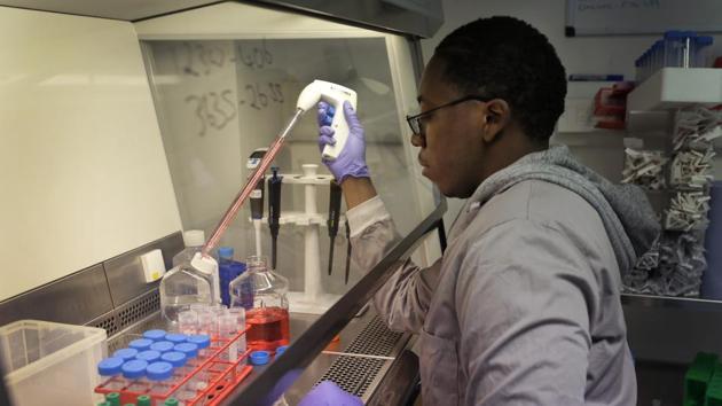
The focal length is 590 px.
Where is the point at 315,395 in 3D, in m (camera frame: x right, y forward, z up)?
(-0.08, 1.07, -0.35)

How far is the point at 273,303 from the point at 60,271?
40 cm

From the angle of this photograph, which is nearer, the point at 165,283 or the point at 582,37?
the point at 165,283

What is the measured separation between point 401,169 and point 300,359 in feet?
3.32

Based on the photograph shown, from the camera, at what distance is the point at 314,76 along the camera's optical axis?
1451 millimetres

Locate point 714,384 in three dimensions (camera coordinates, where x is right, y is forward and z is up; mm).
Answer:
(1108, 1863, -569)

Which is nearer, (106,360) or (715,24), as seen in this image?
(106,360)

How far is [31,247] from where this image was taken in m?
1.02

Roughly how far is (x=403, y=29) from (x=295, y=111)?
35 cm

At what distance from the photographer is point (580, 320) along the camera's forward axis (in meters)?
0.77

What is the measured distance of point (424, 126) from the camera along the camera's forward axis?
3.85 ft

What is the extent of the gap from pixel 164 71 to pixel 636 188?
42.2 inches

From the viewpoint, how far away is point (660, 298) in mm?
2004

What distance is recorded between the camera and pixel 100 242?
1.17m

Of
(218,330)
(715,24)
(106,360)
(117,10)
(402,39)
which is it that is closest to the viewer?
(106,360)

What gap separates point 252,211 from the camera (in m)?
1.37

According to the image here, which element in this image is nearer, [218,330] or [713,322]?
[218,330]

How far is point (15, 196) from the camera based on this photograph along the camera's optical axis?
101 centimetres

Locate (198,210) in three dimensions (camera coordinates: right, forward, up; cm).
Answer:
(-38, 140, -2)

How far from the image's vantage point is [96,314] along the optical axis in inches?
43.9

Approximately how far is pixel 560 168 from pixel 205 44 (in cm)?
85

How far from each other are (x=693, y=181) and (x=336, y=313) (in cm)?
146

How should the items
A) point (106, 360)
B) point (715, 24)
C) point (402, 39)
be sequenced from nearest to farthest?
point (106, 360) < point (402, 39) < point (715, 24)
